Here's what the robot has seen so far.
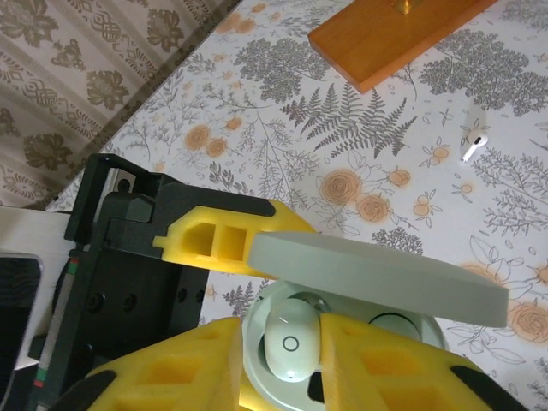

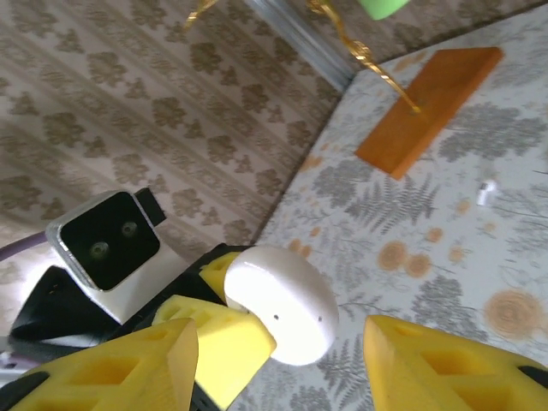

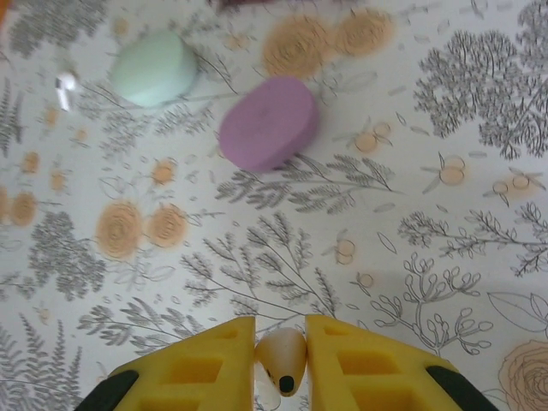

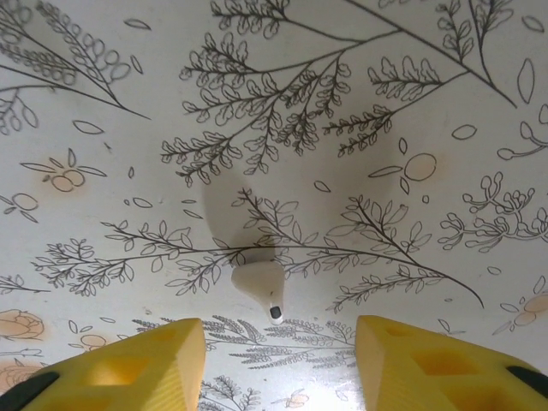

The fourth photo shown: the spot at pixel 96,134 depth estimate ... 3.2 inches
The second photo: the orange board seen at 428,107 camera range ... 18.9 inches
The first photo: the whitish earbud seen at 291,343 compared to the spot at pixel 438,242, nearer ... The whitish earbud seen at 291,343
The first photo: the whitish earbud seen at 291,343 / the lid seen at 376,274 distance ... 1.4 inches
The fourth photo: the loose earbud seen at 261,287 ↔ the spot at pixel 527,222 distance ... 3.5 inches
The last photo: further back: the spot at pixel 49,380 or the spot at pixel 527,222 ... The spot at pixel 527,222
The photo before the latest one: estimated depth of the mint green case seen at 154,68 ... 8.5 inches
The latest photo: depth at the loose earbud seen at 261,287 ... 3.9 inches
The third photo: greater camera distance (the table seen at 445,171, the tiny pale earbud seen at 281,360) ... The table
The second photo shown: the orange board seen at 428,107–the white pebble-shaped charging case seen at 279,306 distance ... 18.1 inches
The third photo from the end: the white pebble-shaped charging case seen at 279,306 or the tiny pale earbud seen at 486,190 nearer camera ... The white pebble-shaped charging case
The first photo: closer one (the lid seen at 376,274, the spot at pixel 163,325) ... The lid seen at 376,274
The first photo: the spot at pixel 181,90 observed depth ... 20.0 inches
